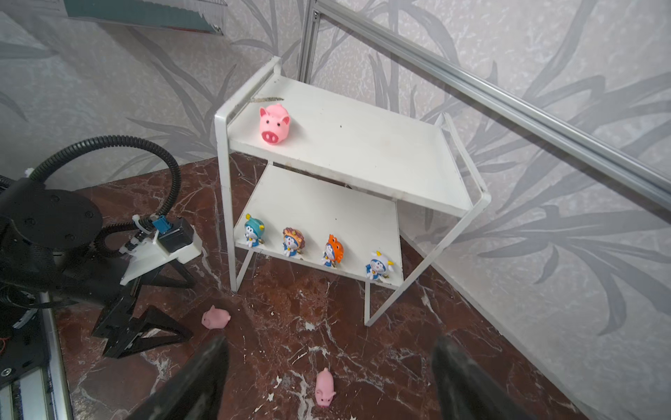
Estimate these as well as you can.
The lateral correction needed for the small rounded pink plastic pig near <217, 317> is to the left.
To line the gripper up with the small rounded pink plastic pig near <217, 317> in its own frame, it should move 19 centimeters to the left and 26 centimeters down.
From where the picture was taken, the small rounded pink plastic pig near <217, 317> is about 42 centimeters away.
